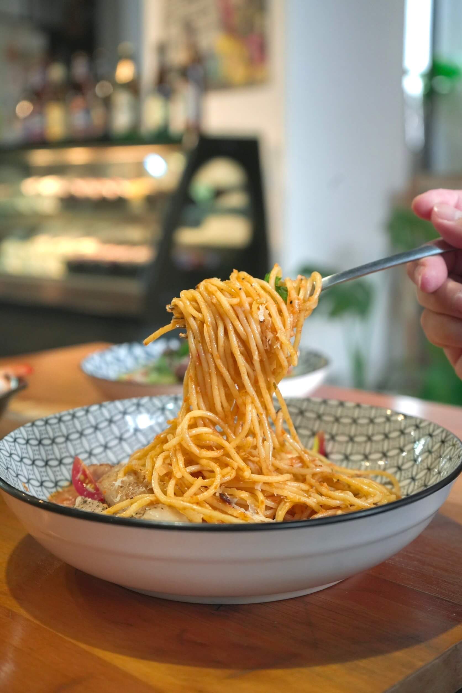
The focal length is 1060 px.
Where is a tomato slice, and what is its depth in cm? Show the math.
Pixel: (85, 482)
Endpoints: (74, 457), (102, 502)
Size in the image = sqrt((102 - 74)^2 + (502 - 457)^2) = 53 px
Actual size: about 2.9 cm
Distance from the camera = focal length * actual size / size in the image = 1060 * 2.9 / 53 = 58.0 cm
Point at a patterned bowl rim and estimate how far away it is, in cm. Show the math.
Pixel: (114, 348)
Endpoints: (79, 364), (330, 364)
Size in the image = 330 - 79 = 251 px
Actual size: about 18.6 cm
Distance from the camera = focal length * actual size / size in the image = 1060 * 18.6 / 251 = 78.5 cm
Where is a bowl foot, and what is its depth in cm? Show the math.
Pixel: (232, 599)
Endpoints: (126, 588), (340, 580)
Size in the image = sqrt((340 - 126)^2 + (588 - 580)^2) = 214 px
Actual size: about 10.0 cm
Distance from the camera = focal length * actual size / size in the image = 1060 * 10.0 / 214 = 49.5 cm
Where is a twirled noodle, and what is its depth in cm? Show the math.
Pixel: (243, 414)
Endpoints: (230, 275), (256, 520)
Size in the image = sqrt((256 - 230)^2 + (520 - 275)^2) = 246 px
Actual size: about 13.5 cm
Distance from the camera = focal length * actual size / size in the image = 1060 * 13.5 / 246 = 58.2 cm
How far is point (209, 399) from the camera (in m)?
0.593
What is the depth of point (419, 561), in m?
0.535
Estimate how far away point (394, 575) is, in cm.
52.2
